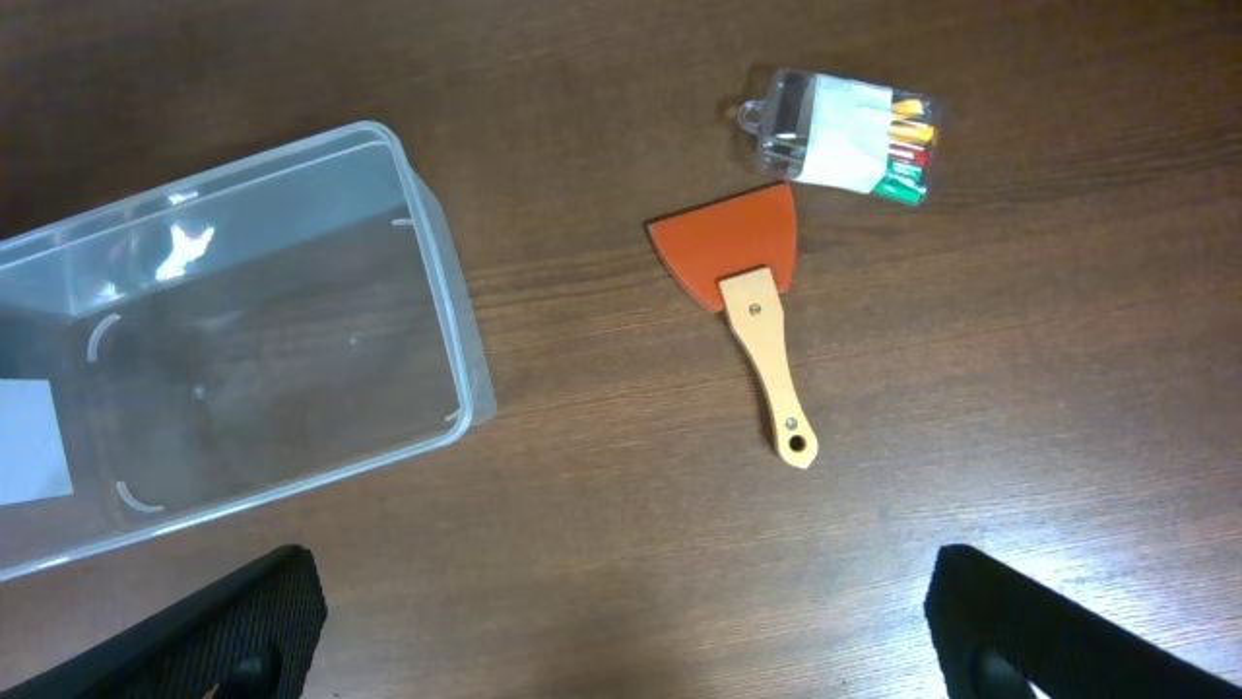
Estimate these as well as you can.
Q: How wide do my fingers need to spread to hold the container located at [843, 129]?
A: Approx. 7.0 cm
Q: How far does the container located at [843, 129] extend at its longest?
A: Approx. 12.6 cm
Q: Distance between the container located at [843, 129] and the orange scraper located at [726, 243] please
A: Approx. 10.0 cm
